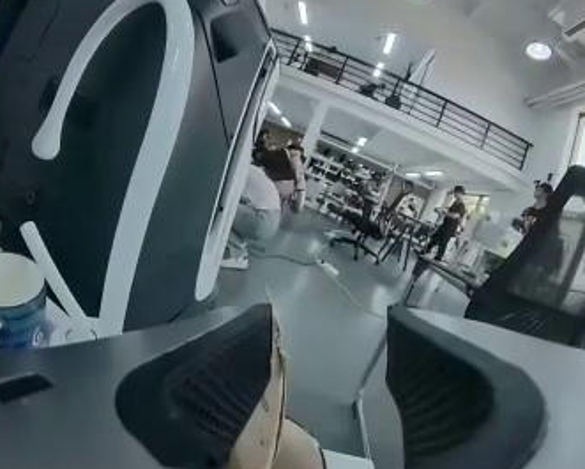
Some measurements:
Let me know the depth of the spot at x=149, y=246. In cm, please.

49

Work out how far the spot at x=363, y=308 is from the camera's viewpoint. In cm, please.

196

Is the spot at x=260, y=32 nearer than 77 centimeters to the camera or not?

yep

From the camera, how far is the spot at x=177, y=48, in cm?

13

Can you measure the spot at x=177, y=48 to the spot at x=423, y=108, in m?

6.68

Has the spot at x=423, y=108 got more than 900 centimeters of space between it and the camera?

nope

